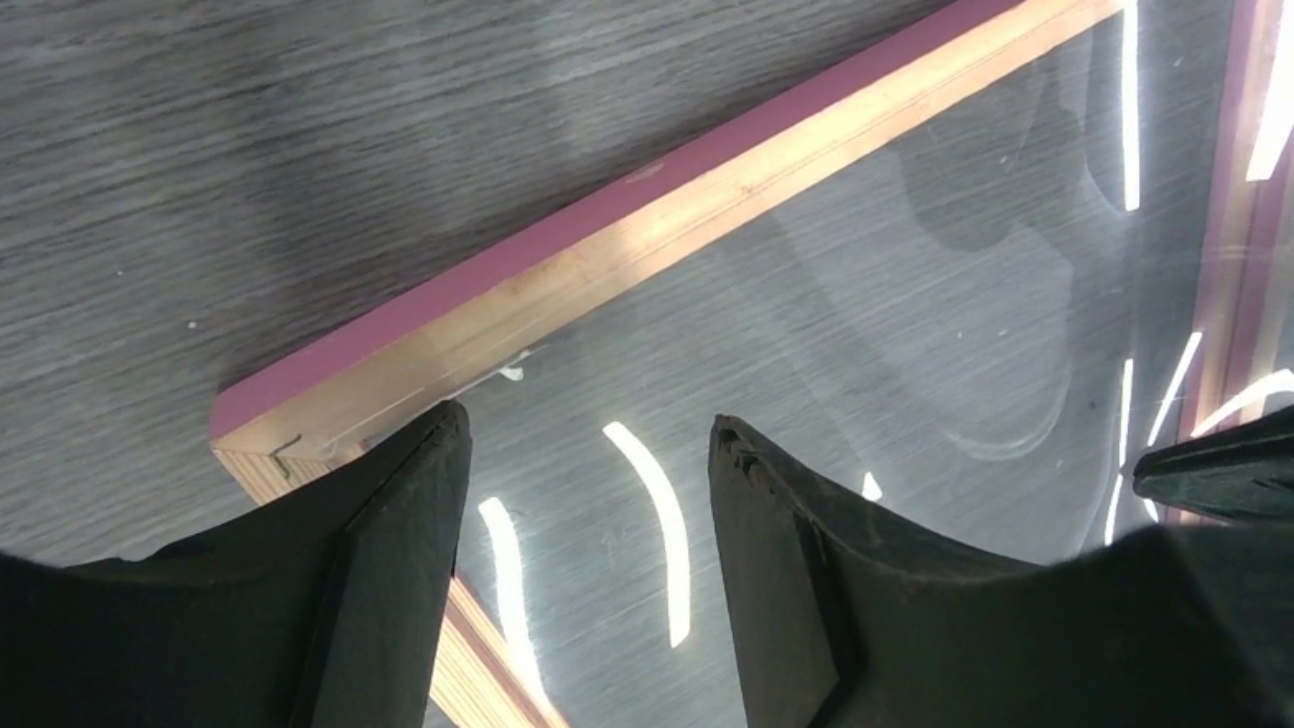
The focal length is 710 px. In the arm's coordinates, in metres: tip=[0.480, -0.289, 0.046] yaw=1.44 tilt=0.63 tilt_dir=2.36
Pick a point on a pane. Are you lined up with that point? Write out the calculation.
Pane: pixel (912, 323)
Where the gripper would land if lowered straight down: (534, 368)
Error right in the image: about 0.124 m
Error up in the image: about -0.006 m (measured parallel to the ground, though from here the point appears above the landing spot)
Image right, in the arm's axes = (cos(yaw), sin(yaw)) = (cos(1.44), sin(1.44)) = (0.130, 0.991)
Image up, in the arm's axes = (-sin(yaw), cos(yaw)) = (-0.991, 0.130)
Move = error right * image right + error up * image up = 0.124 * (0.130, 0.991) + (-0.006) * (-0.991, 0.130) = (0.022, 0.122) m
Target = tip + move = (0.480, -0.289) + (0.022, 0.122) = (0.502, -0.167) m
Distance to move = sqrt(0.022^2 + 0.122^2) = 0.124 m
Lined up (within 0.02 m)? 0.124 >= 0.02, so no
